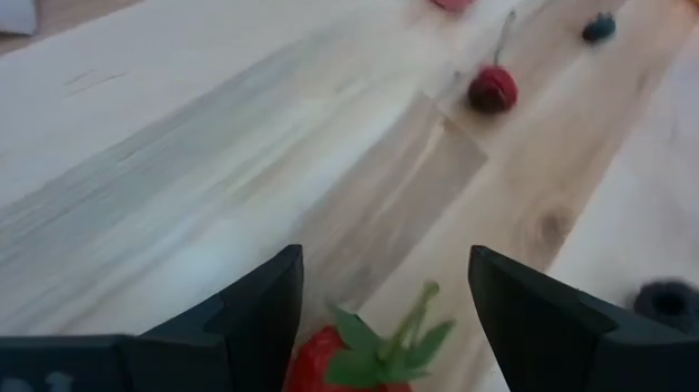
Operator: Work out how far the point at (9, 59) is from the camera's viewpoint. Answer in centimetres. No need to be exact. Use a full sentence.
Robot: The distance between the camera and the point at (9, 59) comes out to 10 centimeters.
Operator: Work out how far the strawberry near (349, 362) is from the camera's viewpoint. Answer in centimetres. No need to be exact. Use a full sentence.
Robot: The distance between the camera and the strawberry near (349, 362) comes out to 10 centimeters.
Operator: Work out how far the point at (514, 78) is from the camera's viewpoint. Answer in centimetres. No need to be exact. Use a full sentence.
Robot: The distance between the camera and the point at (514, 78) comes out to 15 centimeters.
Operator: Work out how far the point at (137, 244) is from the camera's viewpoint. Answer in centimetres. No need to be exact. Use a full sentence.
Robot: The distance between the camera and the point at (137, 244) comes out to 9 centimeters.
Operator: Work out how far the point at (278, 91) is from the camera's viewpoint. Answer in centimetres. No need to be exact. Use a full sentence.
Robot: The distance between the camera and the point at (278, 91) comes out to 12 centimeters.
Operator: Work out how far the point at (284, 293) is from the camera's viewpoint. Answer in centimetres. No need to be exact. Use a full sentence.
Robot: The distance between the camera and the point at (284, 293) comes out to 9 centimeters.
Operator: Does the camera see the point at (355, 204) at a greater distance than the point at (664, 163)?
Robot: No
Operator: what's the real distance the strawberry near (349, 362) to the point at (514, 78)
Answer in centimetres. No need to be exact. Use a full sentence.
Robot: The distance from the strawberry near (349, 362) to the point at (514, 78) is 13 centimeters.
